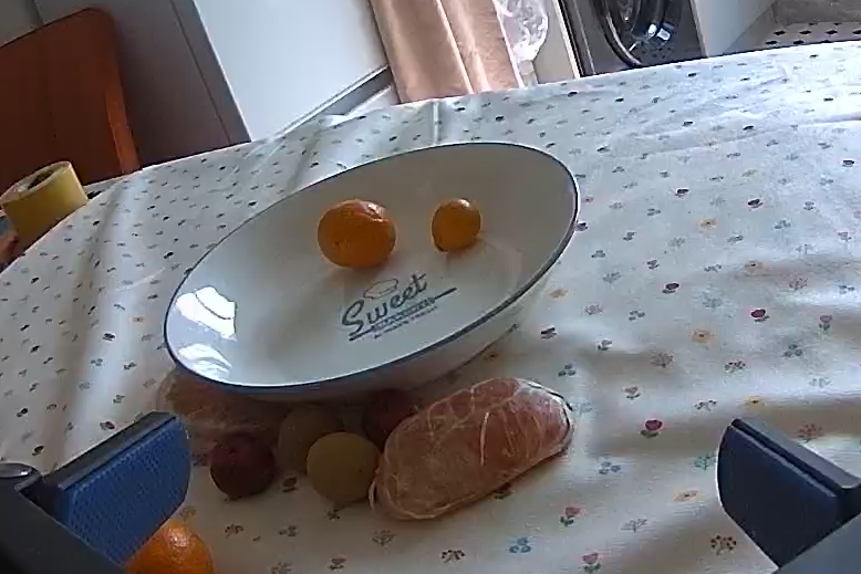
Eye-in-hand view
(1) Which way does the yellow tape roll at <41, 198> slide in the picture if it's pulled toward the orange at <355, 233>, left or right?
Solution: right
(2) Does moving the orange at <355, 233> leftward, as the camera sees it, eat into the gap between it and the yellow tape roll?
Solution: yes
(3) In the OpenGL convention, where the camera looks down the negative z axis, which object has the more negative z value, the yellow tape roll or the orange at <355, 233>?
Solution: the yellow tape roll
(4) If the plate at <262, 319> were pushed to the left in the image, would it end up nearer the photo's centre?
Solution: no
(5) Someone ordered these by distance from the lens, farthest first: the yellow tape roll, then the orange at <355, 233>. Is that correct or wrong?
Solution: correct
